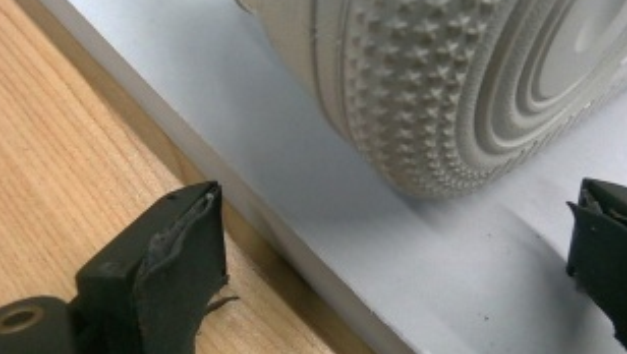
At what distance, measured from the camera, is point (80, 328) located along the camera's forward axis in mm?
65

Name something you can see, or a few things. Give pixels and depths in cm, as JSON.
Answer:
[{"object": "tipped sneaker", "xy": [457, 47], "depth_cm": 5.3}]

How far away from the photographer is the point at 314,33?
6.3cm

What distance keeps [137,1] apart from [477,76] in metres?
0.114

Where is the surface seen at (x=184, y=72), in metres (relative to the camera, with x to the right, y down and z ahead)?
(-0.034, -0.028, 0.122)

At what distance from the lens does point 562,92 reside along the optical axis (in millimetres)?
82

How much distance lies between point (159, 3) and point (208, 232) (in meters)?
0.085

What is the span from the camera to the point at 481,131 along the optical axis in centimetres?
7.1

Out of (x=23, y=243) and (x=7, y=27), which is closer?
(x=23, y=243)

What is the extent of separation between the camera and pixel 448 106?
6.0 cm

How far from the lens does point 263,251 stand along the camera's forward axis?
0.116 meters

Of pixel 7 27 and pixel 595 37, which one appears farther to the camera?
pixel 7 27

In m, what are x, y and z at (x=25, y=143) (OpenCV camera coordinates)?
(-0.079, -0.009, 0.129)

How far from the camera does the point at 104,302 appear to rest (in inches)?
2.48

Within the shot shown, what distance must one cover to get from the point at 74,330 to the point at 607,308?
8.7 centimetres

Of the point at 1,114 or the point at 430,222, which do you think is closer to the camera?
the point at 430,222

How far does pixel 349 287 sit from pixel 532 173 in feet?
0.197

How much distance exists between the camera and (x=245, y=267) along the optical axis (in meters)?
0.113
